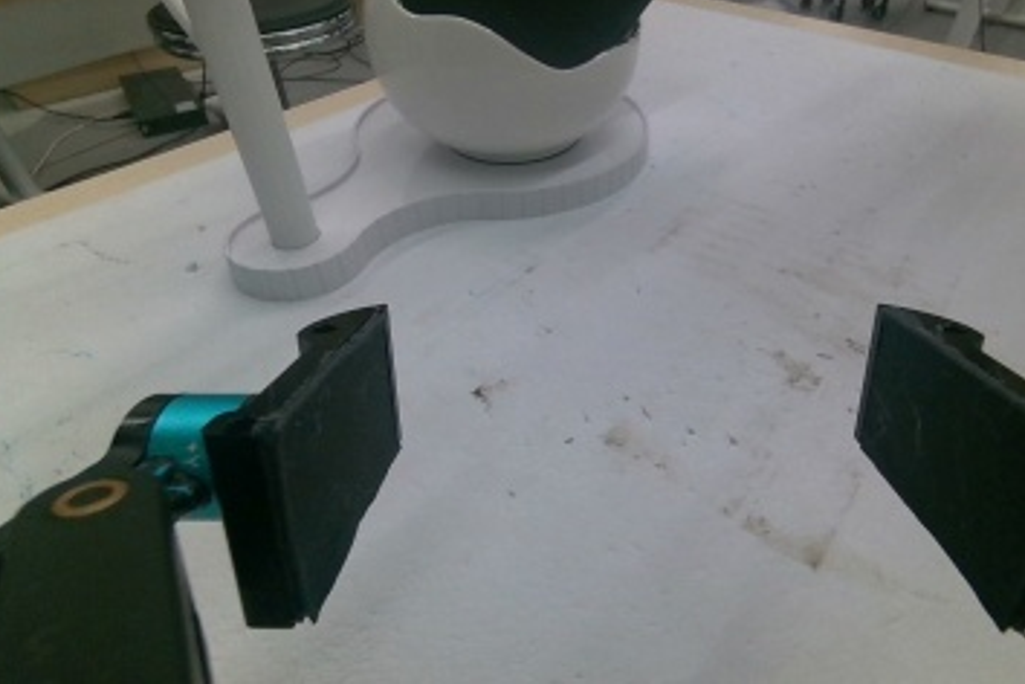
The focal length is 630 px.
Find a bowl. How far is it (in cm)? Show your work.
Position in the image: (508, 108)
Opposite edges: (371, 63), (613, 106)
Apparent size = √((613 - 371)² + (106 - 63)²) = 246 px
Actual size ≈ 11.5 cm
Distance = focal length × actual size / apparent size = 630 × 11.5 / 246 = 29.5 cm
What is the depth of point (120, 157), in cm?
172.3
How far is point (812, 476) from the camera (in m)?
0.200
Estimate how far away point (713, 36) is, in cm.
53.4
